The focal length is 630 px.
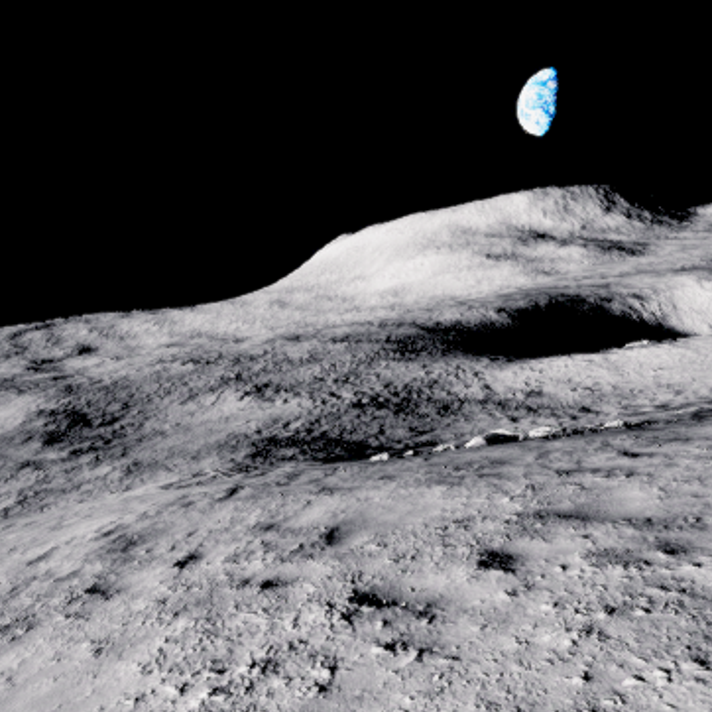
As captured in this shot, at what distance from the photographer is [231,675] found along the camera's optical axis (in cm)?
367

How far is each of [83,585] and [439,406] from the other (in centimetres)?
4257

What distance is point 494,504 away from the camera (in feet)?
21.5

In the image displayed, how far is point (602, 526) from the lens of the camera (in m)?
5.00

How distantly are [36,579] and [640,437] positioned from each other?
9.14m

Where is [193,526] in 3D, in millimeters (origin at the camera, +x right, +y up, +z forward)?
(-2499, -2689, 9537)

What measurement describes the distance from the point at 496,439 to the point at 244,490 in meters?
6.38

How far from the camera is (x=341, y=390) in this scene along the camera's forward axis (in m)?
61.1

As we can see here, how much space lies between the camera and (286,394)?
63.6 meters

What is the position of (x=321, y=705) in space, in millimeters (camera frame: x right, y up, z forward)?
(-174, -1795, 3017)

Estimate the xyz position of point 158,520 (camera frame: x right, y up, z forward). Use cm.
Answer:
(-348, -297, 1092)

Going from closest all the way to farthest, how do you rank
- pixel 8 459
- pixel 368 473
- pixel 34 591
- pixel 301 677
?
pixel 301 677, pixel 34 591, pixel 368 473, pixel 8 459

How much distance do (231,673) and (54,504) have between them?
27698 millimetres

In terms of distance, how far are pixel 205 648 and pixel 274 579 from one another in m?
1.34

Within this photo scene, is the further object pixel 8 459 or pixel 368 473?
pixel 8 459

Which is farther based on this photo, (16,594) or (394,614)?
(16,594)

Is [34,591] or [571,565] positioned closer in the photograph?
[571,565]

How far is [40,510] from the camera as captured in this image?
2667 centimetres

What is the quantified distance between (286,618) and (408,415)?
137ft

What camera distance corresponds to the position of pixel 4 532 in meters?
20.3

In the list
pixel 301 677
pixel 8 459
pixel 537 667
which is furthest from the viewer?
pixel 8 459

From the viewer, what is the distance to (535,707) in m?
2.58

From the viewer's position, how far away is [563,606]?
141 inches
